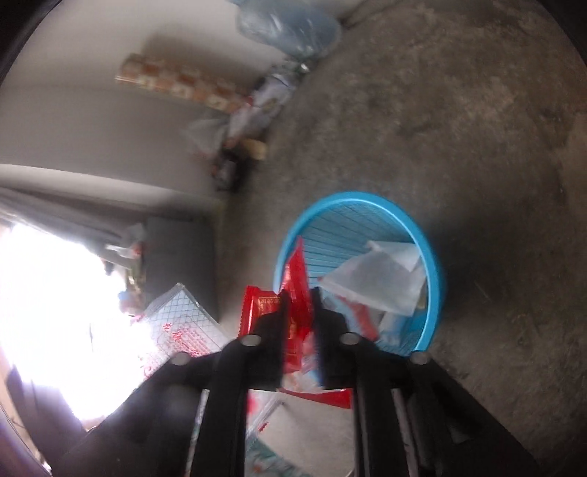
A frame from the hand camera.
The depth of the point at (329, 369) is 3 inches.
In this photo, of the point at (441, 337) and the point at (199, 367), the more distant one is the point at (441, 337).
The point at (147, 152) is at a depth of 39 inches.
